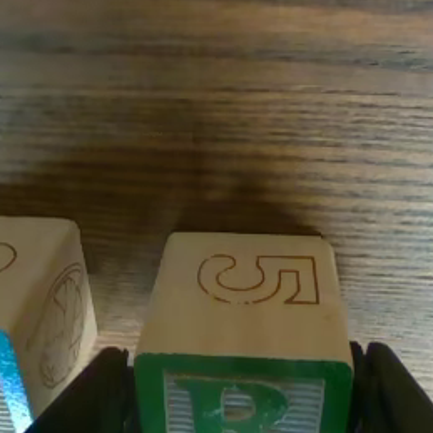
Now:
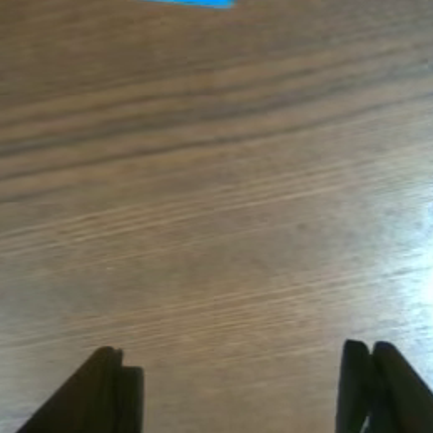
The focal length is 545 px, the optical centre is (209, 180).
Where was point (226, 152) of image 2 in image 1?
out of view
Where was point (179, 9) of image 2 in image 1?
out of view
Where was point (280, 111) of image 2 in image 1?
out of view
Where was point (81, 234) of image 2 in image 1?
out of view
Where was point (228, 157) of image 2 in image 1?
out of view
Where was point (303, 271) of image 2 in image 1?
out of view
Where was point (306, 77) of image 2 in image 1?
out of view
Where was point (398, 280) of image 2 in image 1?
out of view
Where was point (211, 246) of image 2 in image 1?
out of view
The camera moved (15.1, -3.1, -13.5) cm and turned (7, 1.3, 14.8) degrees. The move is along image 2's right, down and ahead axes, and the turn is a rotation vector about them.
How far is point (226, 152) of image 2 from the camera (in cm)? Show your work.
Match in image 1: out of view, so can't triangulate
Estimated depth ≈ 21.4 cm
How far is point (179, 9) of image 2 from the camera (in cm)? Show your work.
Match in image 1: out of view, so can't triangulate
Estimated depth ≈ 19.5 cm
